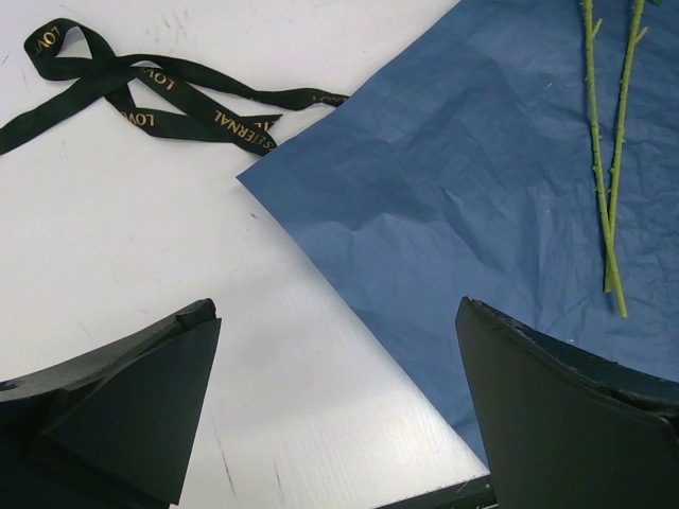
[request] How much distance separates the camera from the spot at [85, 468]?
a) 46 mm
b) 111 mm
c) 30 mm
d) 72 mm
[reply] d
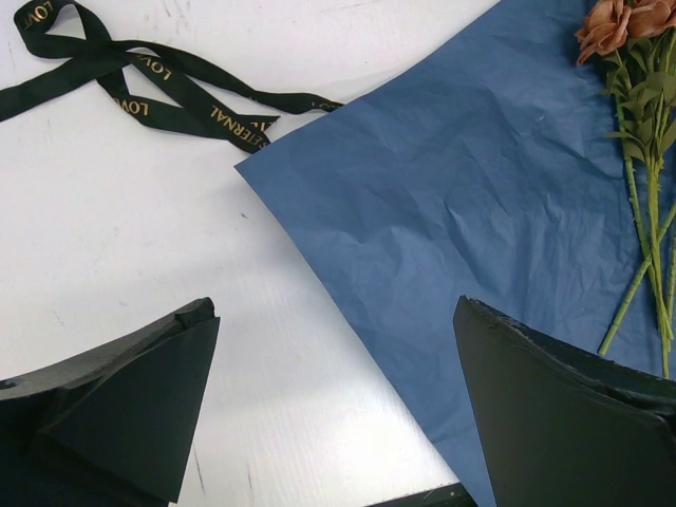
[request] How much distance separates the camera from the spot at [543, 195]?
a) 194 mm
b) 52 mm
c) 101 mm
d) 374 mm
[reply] d
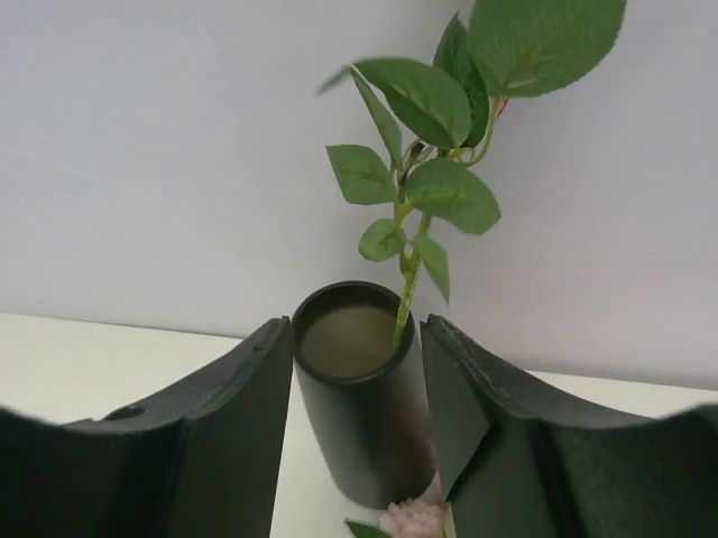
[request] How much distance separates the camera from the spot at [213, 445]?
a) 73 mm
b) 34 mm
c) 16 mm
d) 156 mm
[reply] a
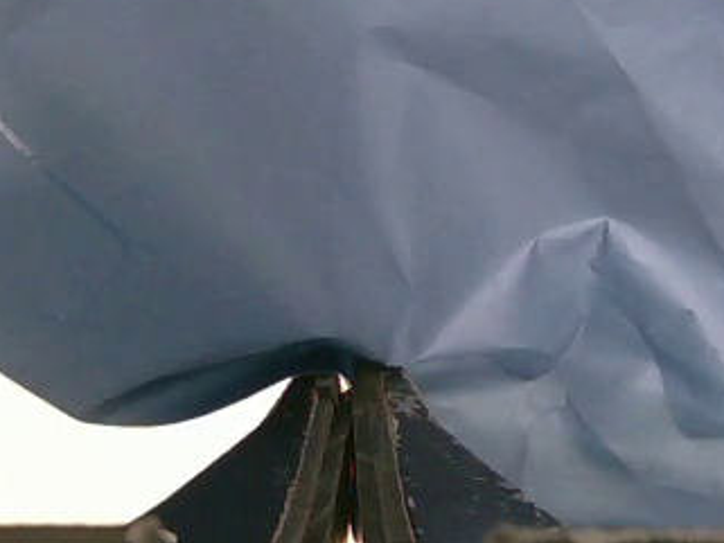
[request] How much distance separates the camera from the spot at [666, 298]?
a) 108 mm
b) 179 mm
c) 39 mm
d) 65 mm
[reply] b
